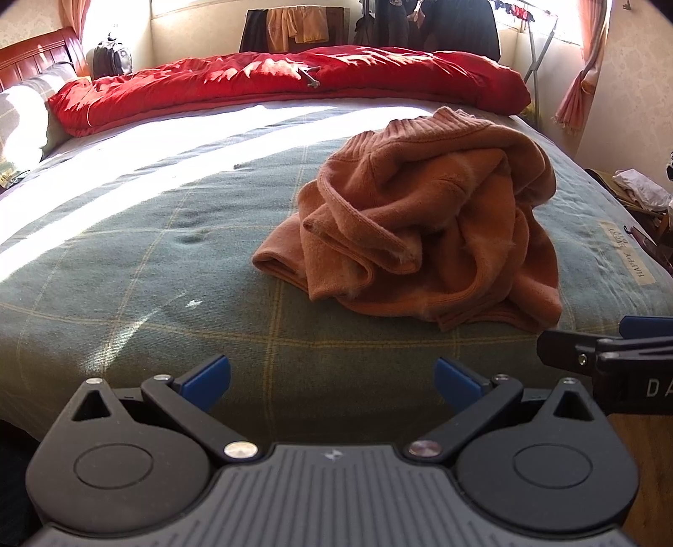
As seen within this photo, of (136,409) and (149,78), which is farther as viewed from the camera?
(149,78)

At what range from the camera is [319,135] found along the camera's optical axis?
0.564 m

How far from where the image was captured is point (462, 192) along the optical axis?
0.223 m

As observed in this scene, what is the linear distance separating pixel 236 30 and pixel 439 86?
1979 mm

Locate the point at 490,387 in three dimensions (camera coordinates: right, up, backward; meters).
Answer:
(0.052, -0.034, -0.091)

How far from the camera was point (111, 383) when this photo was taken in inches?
8.48

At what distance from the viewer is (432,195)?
21.4 centimetres

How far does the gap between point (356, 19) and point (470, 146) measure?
7.006ft

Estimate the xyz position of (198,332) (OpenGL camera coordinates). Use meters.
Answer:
(-0.115, -0.042, -0.250)

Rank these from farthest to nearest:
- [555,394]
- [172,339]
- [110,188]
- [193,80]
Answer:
[193,80] > [110,188] > [172,339] > [555,394]

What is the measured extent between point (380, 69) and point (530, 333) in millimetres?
860

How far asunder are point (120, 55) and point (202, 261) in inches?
76.33

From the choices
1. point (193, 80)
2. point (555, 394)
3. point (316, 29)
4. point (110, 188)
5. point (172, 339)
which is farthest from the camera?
point (316, 29)

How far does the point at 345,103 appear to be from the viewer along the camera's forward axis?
758mm

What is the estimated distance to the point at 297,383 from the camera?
0.236 metres

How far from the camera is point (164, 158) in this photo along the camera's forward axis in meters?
0.516

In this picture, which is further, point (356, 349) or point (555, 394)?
point (356, 349)

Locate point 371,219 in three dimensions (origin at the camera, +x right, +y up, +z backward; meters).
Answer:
(0.026, 0.043, -0.208)

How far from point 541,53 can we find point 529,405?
2.772m

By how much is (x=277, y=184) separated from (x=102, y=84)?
126.3cm

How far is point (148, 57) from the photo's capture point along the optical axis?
171.3 centimetres

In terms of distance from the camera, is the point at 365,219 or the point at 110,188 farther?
the point at 110,188

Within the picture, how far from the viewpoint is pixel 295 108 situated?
2.365 ft
